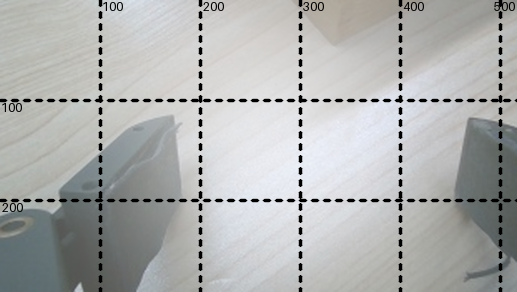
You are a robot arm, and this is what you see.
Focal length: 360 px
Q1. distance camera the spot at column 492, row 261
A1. Its depth is about 9.1 cm.

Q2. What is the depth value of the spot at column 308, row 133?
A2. Close to 10.9 cm.

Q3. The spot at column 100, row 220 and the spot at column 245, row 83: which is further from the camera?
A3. The more distant is the spot at column 245, row 83.

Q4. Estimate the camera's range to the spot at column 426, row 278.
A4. The spot at column 426, row 278 sits about 9.1 cm away.

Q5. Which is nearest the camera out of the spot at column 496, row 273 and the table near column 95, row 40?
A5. The spot at column 496, row 273 is closer.

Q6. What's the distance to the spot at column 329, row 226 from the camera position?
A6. About 9.8 cm.

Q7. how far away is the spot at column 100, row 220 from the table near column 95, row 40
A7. Estimated: 8.8 cm.

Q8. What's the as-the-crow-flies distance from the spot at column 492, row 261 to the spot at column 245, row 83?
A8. About 8.7 cm.

